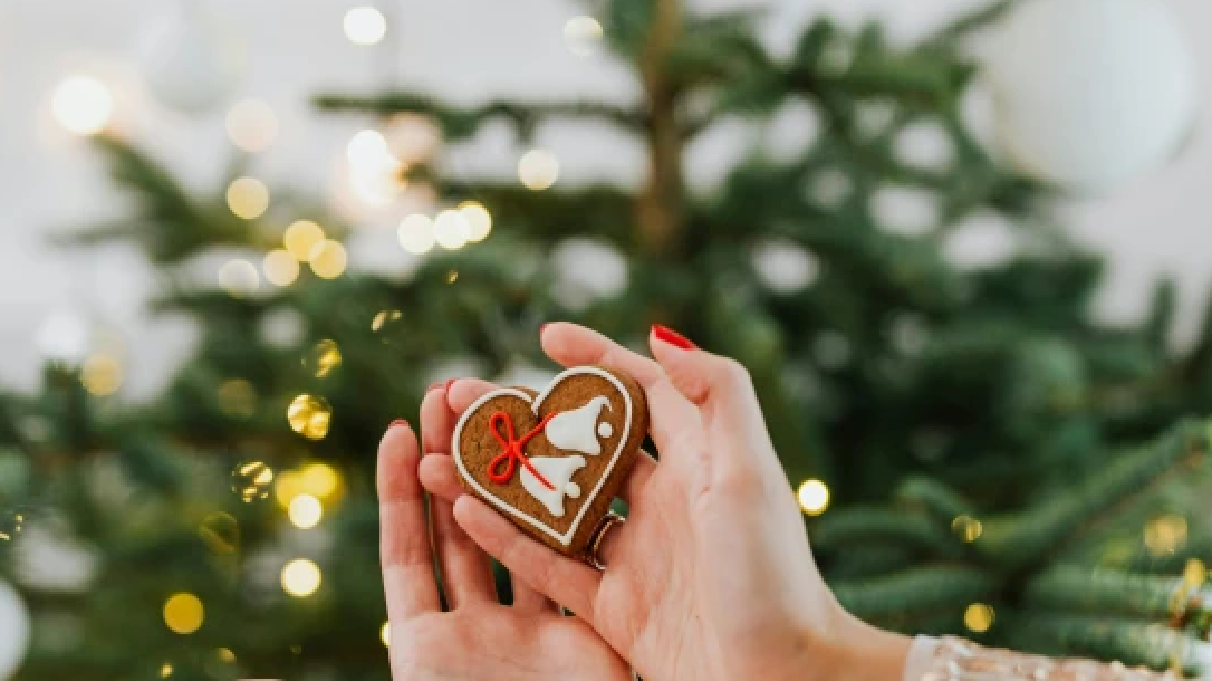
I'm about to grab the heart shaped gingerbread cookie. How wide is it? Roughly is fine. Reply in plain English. Somewhere near 7 cm.
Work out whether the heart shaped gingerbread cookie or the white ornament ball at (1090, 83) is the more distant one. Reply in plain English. The white ornament ball, I'd say.
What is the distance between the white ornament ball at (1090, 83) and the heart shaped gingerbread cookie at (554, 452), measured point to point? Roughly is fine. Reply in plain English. Roughly 35 cm in a straight line.
